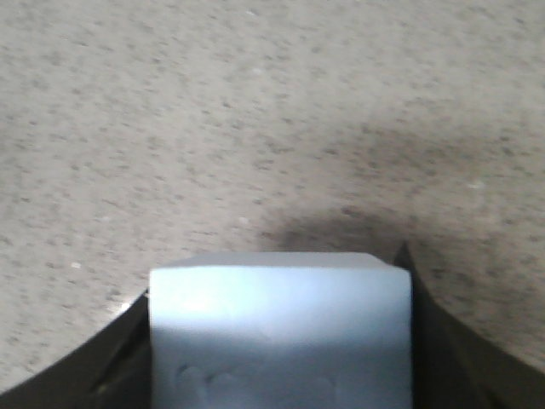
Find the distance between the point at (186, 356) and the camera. 8.8cm.
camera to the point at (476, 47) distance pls 19.9cm.
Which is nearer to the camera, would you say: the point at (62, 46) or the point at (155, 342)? The point at (155, 342).
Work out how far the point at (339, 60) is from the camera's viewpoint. 20.7cm.
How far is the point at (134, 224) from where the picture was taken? 20.7cm.
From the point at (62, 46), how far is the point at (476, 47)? 21.1cm.
